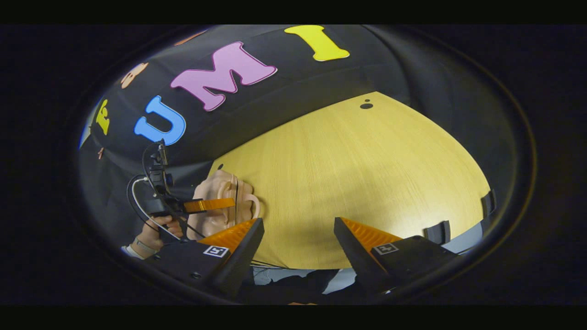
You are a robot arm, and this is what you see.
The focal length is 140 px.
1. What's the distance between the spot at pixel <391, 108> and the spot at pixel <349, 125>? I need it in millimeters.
~224 mm
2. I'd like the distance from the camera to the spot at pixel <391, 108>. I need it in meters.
Depth: 0.365 m.
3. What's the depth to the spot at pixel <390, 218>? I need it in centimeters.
Around 22.1 cm.
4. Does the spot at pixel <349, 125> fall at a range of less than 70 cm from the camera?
Yes
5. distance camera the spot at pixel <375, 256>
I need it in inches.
2.4 in.
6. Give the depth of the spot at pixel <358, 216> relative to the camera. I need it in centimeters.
Its depth is about 26.7 cm.
